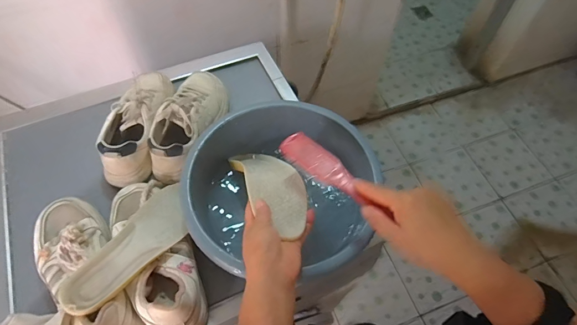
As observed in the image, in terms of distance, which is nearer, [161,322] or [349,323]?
[161,322]

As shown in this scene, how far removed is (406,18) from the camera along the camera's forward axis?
216.5 cm

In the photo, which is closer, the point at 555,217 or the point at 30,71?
the point at 30,71

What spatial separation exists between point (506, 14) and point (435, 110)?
64.4 centimetres

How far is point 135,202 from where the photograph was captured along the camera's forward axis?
0.553 metres

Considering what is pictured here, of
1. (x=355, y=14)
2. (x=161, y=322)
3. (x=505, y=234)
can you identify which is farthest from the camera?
(x=505, y=234)

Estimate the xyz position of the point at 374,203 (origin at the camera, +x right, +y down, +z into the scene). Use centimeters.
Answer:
(9.8, 4.7, 39.7)

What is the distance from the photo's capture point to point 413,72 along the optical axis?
6.500ft

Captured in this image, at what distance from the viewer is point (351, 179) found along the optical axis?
1.389 ft

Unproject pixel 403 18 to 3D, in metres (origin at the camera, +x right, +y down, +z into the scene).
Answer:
(0.721, -0.900, 2.162)

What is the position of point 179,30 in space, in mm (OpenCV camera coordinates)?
(-320, -389, 1020)

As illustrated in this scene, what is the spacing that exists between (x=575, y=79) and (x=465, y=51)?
2.005ft

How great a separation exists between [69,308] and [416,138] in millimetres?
1703

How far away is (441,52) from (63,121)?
6.729ft

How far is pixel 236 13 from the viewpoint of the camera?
1.059 metres

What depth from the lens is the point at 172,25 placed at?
1.003 m

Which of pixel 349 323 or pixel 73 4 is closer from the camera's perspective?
pixel 73 4

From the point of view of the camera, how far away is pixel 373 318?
1.297m

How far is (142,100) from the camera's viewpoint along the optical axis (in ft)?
2.009

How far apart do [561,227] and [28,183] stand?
1.889m

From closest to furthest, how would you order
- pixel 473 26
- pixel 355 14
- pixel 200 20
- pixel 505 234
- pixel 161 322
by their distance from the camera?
pixel 161 322 → pixel 200 20 → pixel 355 14 → pixel 505 234 → pixel 473 26

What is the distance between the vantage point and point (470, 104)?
6.105ft

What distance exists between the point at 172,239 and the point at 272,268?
0.185 metres
